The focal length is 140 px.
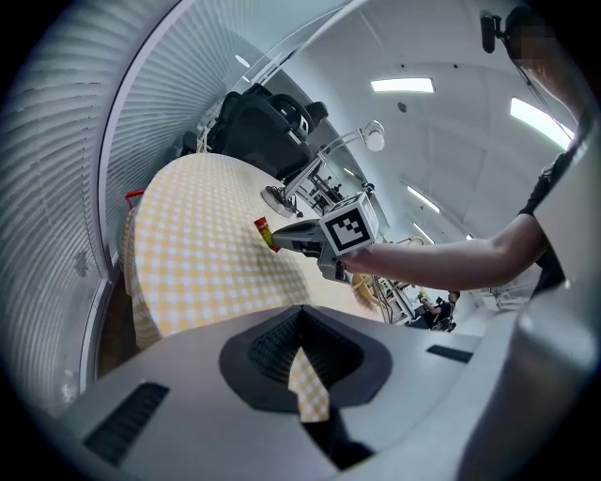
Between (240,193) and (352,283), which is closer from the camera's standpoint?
(240,193)

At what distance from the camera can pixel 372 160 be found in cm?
371.6

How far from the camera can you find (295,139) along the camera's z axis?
56.2 centimetres

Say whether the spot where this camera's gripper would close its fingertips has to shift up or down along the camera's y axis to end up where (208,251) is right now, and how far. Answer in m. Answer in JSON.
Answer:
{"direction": "up", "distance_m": 0.034}

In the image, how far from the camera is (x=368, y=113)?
266.2 cm

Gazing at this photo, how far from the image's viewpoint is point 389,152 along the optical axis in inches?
134.62

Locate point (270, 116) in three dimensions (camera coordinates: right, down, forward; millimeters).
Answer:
(-114, -486, 452)

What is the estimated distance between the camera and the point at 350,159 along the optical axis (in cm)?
386.4

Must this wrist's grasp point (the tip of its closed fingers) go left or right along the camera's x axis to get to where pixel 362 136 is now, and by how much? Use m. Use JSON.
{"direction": "right", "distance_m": 0.182}

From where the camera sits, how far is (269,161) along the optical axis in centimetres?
70.0

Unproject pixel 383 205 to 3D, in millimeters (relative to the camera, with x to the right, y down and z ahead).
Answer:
(3255, -1303, 4975)

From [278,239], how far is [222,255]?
0.113 metres

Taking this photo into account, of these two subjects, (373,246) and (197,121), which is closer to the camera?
(373,246)

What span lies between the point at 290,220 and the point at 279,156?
1.307 ft

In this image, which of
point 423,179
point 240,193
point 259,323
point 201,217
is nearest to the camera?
point 259,323

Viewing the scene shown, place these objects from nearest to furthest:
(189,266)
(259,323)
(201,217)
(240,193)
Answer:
(259,323) < (189,266) < (201,217) < (240,193)

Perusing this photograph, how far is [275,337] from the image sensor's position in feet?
0.233

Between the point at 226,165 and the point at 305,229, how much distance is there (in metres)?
0.405

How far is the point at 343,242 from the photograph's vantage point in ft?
0.694

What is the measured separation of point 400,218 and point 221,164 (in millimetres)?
6711

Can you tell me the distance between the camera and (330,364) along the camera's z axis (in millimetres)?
70

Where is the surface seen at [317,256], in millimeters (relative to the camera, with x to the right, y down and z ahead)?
(35, 35, 272)

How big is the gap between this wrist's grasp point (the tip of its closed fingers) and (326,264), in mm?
137

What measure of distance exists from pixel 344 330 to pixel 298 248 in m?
0.206

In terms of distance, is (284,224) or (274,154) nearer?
(284,224)

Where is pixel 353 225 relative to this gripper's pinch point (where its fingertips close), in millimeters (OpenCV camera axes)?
(70, -72, 88)

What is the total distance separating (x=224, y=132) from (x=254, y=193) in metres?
0.320
